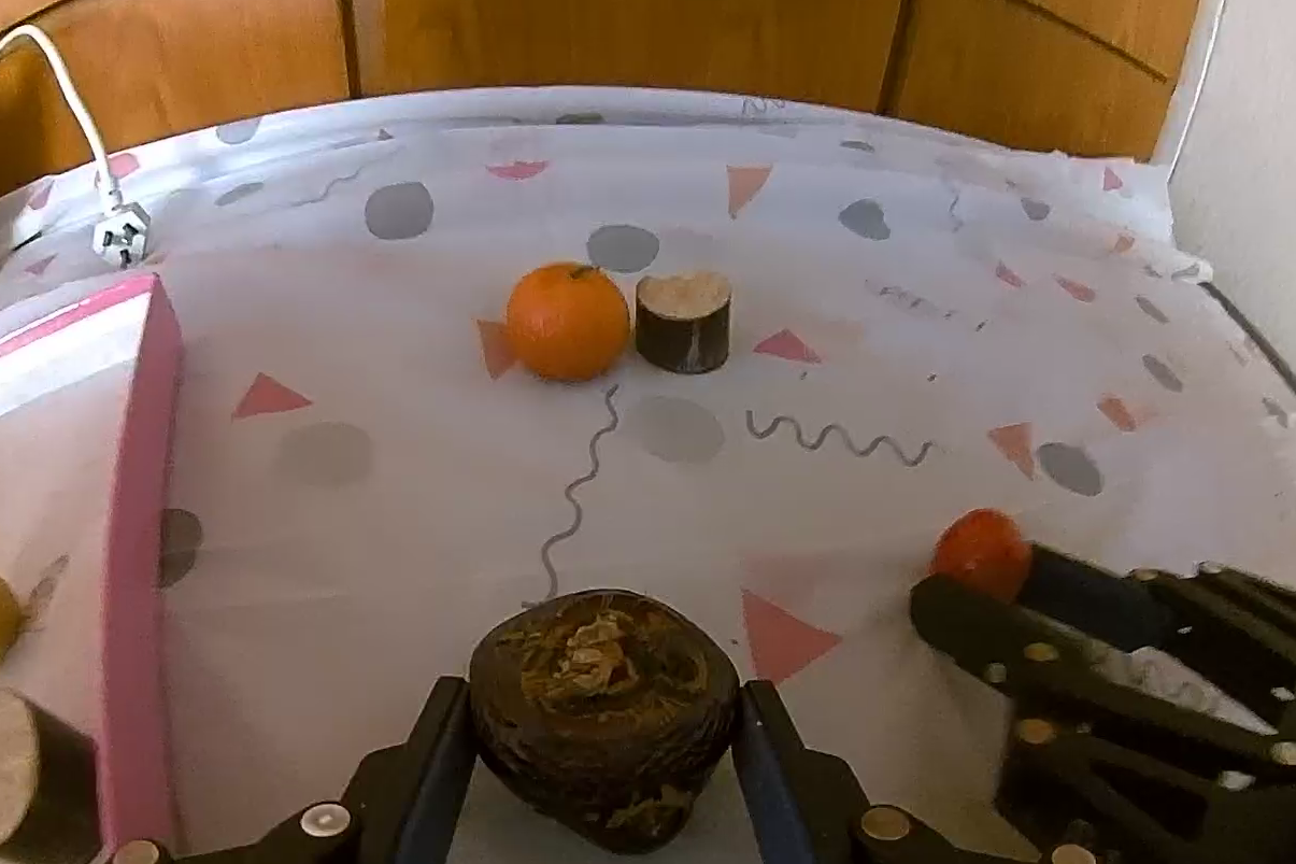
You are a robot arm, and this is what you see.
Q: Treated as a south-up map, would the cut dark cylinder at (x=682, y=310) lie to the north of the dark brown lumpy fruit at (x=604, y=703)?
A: no
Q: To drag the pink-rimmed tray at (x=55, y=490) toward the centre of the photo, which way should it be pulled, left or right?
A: right
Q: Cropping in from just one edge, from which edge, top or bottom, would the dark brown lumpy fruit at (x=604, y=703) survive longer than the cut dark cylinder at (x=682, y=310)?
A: top
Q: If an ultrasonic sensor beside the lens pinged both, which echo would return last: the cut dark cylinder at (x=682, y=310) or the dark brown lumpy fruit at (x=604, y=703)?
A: the cut dark cylinder
